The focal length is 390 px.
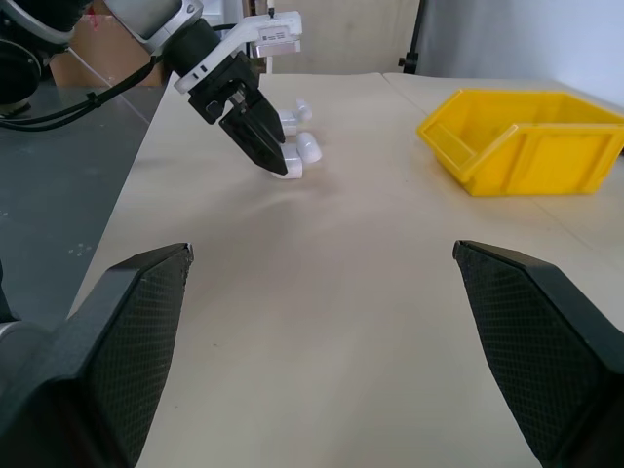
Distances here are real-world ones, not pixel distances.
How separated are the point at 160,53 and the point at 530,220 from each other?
0.36 metres

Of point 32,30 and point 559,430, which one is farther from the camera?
point 32,30

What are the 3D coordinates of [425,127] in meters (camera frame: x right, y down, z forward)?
(0.135, -0.121, 0.434)

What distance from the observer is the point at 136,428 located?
6.7 centimetres

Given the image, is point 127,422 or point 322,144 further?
point 322,144

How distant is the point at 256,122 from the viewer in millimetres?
329

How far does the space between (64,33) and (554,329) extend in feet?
1.18

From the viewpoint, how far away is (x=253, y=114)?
325 millimetres

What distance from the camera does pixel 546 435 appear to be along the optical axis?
6.6 cm

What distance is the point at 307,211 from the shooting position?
0.35 meters

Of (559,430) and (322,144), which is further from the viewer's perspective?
(322,144)

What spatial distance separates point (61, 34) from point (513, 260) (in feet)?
1.13

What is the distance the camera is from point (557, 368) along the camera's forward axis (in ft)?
0.21

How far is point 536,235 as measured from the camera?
0.34 metres

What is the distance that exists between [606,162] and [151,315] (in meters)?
0.45

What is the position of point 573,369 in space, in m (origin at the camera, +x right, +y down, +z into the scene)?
(0.043, 0.022, 0.061)

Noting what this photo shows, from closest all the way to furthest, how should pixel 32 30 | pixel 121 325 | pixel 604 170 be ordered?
pixel 121 325 < pixel 32 30 < pixel 604 170

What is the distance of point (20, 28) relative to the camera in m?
0.28

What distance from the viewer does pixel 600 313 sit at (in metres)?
0.06

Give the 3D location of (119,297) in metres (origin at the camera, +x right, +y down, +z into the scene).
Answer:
(-0.032, 0.011, 0.066)

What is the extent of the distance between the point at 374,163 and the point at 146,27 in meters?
0.27

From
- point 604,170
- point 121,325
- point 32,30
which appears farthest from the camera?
point 604,170

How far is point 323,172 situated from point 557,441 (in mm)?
364
